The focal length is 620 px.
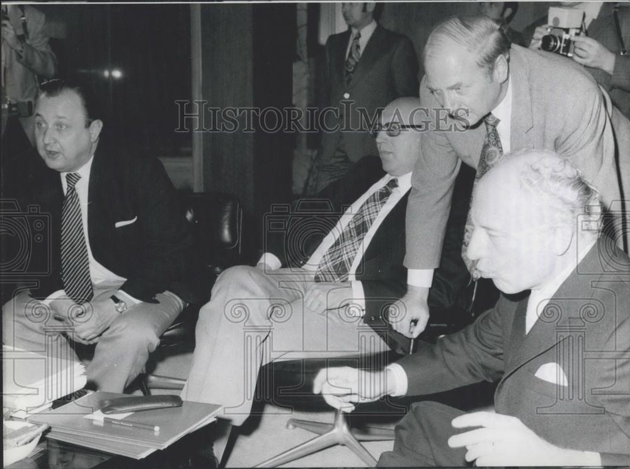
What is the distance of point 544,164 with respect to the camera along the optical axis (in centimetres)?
134

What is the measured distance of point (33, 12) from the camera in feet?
7.15

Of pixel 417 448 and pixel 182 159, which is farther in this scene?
pixel 182 159

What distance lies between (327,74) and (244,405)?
1257 millimetres

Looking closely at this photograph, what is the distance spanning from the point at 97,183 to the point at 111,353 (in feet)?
2.14

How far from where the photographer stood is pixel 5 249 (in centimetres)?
220

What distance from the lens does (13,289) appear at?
2289 millimetres

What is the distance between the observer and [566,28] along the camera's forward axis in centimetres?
209

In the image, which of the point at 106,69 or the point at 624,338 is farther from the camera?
the point at 106,69

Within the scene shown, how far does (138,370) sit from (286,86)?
1228 mm

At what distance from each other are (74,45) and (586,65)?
1.80 meters

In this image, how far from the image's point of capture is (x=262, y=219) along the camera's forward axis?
8.07 ft

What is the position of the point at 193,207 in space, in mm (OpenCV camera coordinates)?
(-494, -111, 2504)

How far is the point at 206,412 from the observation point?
151 cm

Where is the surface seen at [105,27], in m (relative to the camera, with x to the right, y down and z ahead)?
(-0.77, -0.76, 2.26)

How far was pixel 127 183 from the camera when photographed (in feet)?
7.91

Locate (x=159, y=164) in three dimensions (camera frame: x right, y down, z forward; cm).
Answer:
(-60, -27, 240)

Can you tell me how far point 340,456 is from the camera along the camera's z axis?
92.0 inches

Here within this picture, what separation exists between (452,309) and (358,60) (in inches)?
38.2

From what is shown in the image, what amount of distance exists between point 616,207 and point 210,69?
1503mm

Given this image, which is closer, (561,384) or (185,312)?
(561,384)
